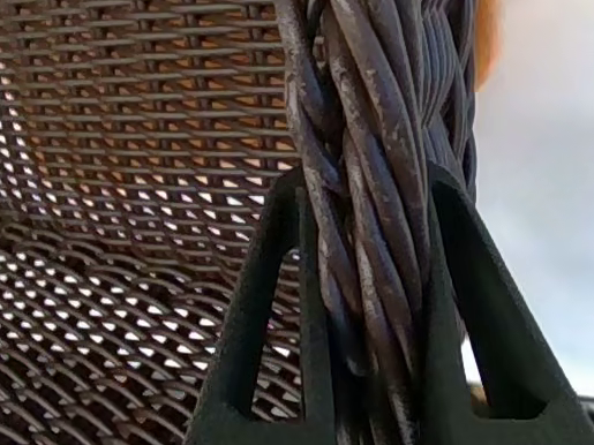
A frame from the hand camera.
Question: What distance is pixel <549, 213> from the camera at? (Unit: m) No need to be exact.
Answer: 0.35 meters

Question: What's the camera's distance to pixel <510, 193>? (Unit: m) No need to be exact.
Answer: 0.36 meters

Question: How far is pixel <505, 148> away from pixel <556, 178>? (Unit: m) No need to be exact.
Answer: 0.03 meters

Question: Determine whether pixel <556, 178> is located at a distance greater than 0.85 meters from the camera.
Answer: no

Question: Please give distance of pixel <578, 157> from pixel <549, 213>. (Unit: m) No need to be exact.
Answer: 0.03 meters

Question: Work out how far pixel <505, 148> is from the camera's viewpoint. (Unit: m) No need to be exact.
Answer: 0.35 meters

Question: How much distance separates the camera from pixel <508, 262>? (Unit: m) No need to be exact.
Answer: 0.37 meters

